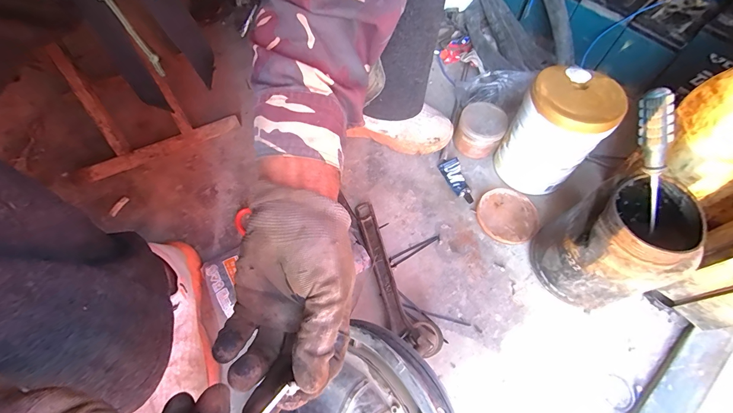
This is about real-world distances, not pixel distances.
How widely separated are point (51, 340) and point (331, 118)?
253 millimetres

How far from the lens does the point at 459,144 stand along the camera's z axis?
62.4 cm

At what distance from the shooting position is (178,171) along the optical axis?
0.626 meters

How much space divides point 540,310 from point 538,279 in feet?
0.150

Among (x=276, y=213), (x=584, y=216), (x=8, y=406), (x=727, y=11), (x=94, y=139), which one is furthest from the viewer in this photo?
(x=94, y=139)

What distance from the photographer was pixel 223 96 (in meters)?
0.727

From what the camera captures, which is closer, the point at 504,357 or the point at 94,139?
the point at 504,357

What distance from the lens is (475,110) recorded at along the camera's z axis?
1.973 ft

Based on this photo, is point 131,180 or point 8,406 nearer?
point 8,406

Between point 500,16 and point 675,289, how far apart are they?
62.5cm

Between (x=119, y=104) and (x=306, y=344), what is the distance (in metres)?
0.718

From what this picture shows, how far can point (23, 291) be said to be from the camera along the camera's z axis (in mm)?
220

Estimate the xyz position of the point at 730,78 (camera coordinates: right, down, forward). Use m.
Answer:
(0.420, -0.147, 0.387)

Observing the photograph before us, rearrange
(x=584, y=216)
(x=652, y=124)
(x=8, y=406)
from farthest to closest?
(x=584, y=216)
(x=652, y=124)
(x=8, y=406)

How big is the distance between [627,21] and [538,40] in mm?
162

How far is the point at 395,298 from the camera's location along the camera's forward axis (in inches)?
18.96

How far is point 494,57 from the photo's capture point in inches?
27.13

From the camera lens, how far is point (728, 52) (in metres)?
0.554

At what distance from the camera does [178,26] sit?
33.7 centimetres

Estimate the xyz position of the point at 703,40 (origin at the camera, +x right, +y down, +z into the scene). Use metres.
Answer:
(0.579, -0.285, 0.576)

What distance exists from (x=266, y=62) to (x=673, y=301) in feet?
1.973

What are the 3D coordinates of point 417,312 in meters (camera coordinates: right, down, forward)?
(0.075, 0.156, 0.494)

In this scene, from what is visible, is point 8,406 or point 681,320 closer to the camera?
point 8,406
